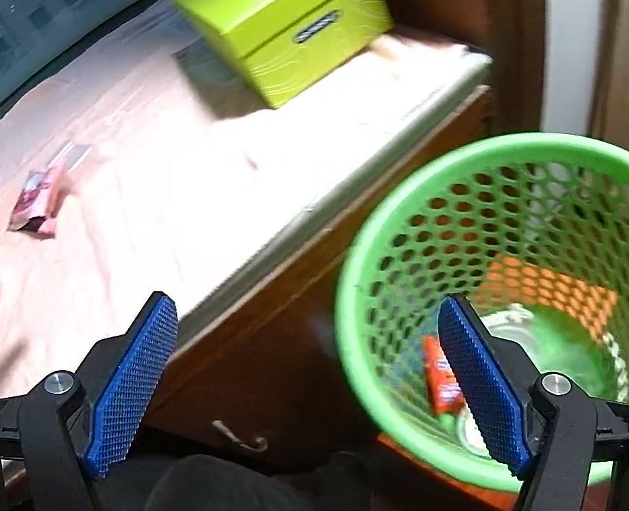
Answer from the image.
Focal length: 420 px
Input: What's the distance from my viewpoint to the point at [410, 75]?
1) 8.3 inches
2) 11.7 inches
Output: 2)
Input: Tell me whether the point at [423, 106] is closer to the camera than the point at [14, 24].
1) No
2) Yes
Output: 2)
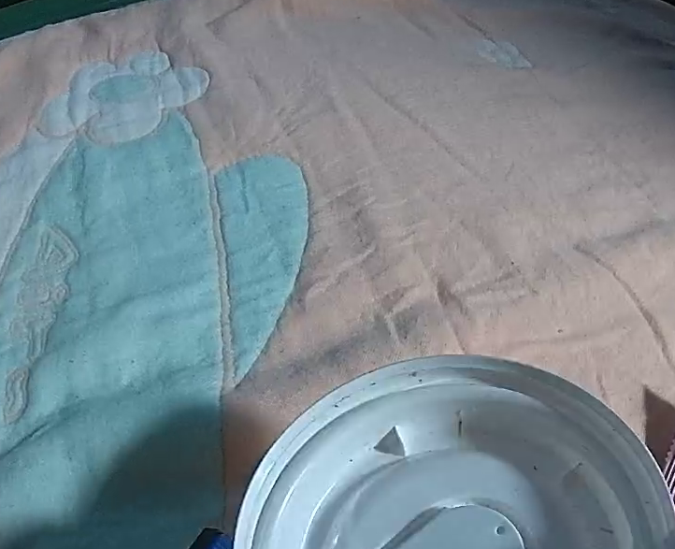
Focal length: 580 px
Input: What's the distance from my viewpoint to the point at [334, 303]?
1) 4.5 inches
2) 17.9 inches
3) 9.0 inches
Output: 3)
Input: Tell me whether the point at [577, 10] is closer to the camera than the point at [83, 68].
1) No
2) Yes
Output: 1)
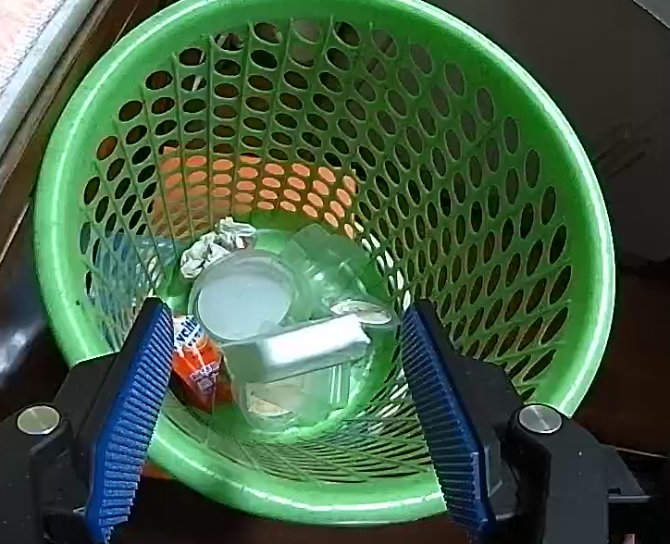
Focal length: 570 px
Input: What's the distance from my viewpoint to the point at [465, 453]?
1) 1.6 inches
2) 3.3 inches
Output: 2)
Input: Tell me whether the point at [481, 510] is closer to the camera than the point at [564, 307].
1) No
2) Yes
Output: 2)
